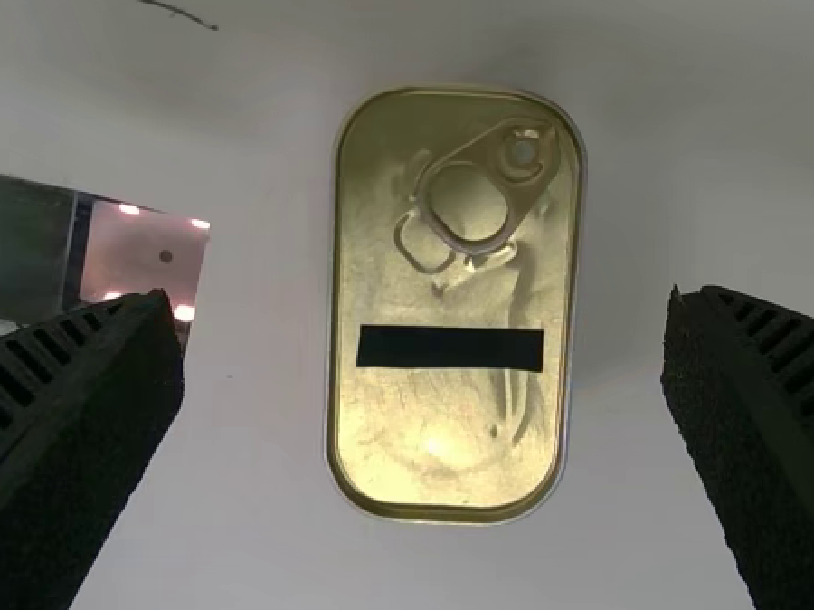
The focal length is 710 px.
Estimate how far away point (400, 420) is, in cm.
16.2
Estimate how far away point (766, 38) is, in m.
0.204
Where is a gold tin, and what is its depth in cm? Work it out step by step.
Position in the image: (456, 426)
Edges: (447, 522), (462, 89)
Size in the image = √((462 - 447)² + (522 - 89)²) = 433 px
True size ≈ 9.9 cm
Depth = focal length × true size / size in the image = 710 × 9.9 / 433 = 16.2 cm
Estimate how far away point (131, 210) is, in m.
0.204
